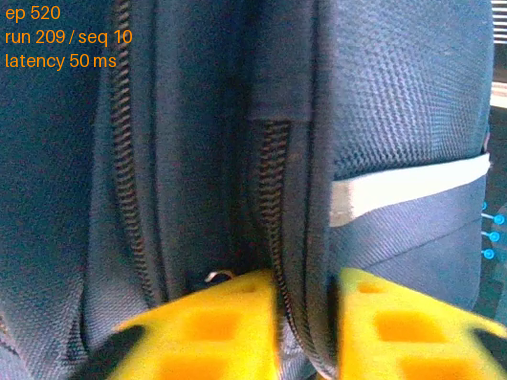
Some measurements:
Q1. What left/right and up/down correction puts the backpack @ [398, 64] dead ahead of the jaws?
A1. right by 2.4 centimeters, then up by 4.8 centimeters

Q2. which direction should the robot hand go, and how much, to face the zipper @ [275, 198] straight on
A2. left by 0.7 centimeters, then up by 2.5 centimeters

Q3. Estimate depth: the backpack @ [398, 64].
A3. about 10.0 centimeters

